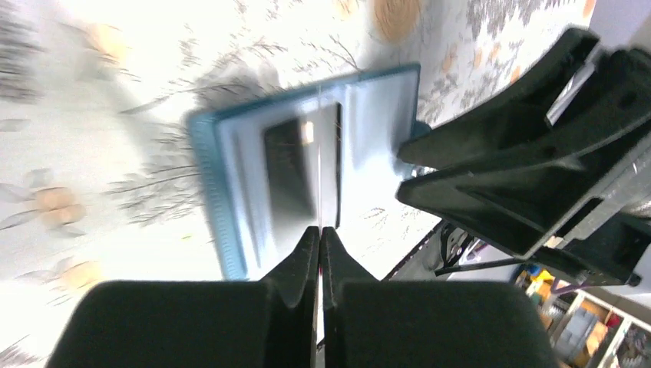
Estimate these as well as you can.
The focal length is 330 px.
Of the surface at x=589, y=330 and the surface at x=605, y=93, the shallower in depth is the surface at x=605, y=93.
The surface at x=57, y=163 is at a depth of 11.6 cm.
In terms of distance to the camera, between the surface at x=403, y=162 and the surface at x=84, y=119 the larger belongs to the surface at x=403, y=162.
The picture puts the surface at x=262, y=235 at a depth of 18.0 cm.
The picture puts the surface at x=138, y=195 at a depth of 13.9 cm.
